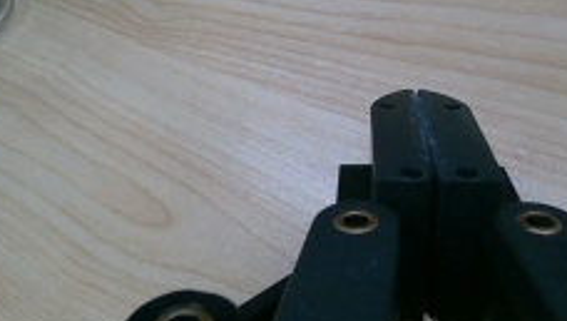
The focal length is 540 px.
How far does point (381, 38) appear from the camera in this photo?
0.17 meters

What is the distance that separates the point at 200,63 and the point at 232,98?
0.02m

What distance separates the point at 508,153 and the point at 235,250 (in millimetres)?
76

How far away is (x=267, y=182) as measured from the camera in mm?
149

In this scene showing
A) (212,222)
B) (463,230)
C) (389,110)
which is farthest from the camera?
(212,222)

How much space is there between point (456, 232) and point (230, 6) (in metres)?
0.14

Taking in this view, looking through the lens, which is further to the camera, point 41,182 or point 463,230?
point 41,182

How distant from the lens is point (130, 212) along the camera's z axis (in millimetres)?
152

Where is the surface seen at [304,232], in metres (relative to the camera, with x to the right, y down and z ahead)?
(0.006, 0.018, 0.138)

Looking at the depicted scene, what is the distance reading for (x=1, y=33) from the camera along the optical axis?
0.677 feet

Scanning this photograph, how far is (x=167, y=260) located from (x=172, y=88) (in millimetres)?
58

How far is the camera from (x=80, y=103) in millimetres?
179

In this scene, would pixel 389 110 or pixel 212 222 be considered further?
pixel 212 222

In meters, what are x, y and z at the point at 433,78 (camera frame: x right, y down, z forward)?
(0.046, -0.025, 0.158)

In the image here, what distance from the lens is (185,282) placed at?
137mm

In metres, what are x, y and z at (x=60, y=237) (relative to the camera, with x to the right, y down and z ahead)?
(-0.056, 0.019, 0.152)

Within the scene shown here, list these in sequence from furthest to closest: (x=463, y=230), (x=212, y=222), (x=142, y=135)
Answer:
(x=142, y=135), (x=212, y=222), (x=463, y=230)

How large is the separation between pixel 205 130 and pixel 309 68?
0.04m

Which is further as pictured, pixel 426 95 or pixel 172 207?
pixel 172 207

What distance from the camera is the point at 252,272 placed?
0.443 feet

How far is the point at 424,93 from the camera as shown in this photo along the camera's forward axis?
11.6 centimetres

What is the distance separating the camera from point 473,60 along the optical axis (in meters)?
0.16

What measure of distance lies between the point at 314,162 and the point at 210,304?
0.09m
